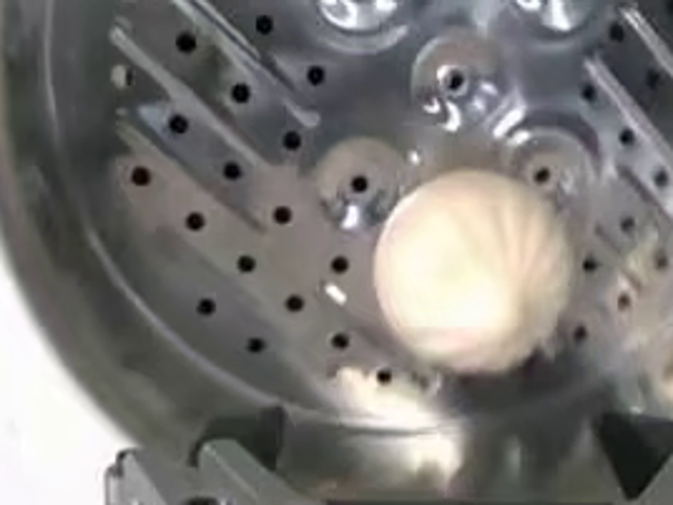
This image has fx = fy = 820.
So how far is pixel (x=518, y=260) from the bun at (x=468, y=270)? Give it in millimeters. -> approximately 18mm
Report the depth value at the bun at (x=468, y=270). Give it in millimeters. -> approximately 284mm
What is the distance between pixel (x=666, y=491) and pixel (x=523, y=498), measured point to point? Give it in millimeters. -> approximately 134mm
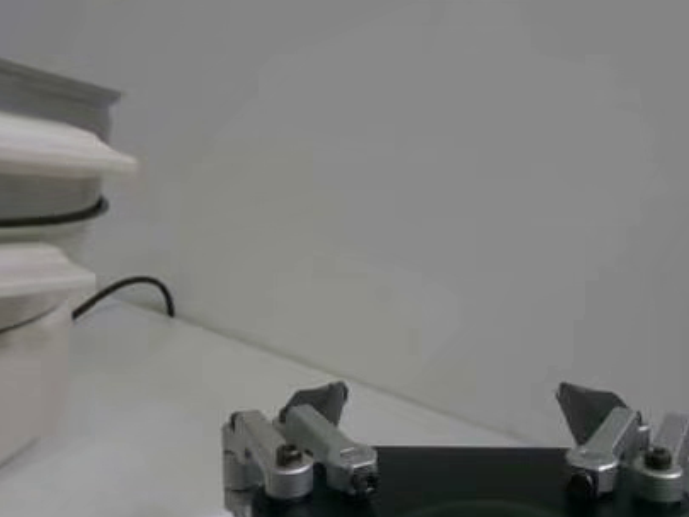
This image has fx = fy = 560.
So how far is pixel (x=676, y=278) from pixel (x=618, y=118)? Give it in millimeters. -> approximately 146mm
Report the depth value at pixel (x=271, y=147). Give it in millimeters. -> approximately 578mm
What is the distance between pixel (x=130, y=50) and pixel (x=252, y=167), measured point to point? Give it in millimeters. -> approximately 194mm
